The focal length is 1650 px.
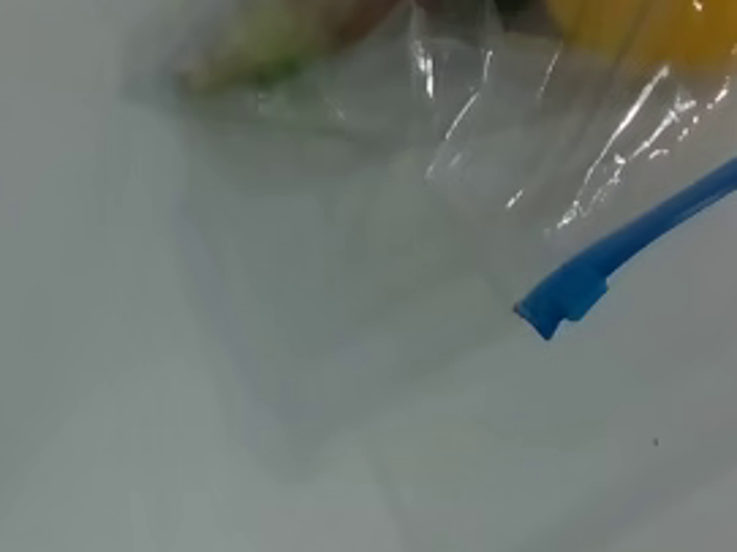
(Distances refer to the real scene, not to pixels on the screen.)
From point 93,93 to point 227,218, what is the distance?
60 mm

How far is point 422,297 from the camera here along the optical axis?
0.42 meters

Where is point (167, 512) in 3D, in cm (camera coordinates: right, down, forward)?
(-4.7, 5.5, 37.9)

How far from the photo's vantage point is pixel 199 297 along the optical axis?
420 mm

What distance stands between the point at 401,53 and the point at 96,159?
9.2 cm

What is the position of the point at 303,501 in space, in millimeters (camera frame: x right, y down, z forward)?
(-15, 53, 383)

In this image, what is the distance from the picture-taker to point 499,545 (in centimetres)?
37.9

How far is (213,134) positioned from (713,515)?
169mm

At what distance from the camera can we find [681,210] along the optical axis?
440mm

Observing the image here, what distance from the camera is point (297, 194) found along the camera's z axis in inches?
17.47

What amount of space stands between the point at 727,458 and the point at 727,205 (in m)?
0.08

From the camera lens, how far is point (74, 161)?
0.45 meters

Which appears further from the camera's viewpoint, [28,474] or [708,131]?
[708,131]

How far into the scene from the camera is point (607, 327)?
42.1cm

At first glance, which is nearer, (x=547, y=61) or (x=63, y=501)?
(x=63, y=501)

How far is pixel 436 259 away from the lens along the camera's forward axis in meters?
0.43

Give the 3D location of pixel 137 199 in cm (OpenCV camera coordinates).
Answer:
(-6.2, -2.0, 43.9)

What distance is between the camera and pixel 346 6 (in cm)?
48.5

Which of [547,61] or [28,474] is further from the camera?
[547,61]

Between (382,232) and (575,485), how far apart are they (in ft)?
0.29

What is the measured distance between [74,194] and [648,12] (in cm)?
16.1
